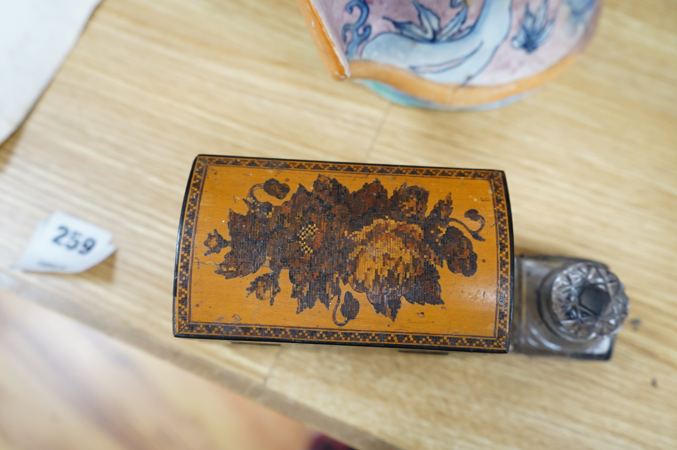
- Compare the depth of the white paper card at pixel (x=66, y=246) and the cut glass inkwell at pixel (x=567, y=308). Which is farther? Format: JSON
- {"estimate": "white paper card"}
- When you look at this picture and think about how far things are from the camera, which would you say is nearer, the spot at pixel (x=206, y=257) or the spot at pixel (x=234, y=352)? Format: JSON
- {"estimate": "spot at pixel (x=206, y=257)"}
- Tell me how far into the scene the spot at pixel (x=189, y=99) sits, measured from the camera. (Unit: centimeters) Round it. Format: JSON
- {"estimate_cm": 32}
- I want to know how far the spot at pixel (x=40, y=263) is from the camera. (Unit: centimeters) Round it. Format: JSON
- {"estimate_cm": 30}
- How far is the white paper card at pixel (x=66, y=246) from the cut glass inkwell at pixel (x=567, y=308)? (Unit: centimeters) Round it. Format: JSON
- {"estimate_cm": 29}
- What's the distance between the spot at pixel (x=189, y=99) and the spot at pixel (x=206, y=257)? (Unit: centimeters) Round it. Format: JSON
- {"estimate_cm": 14}
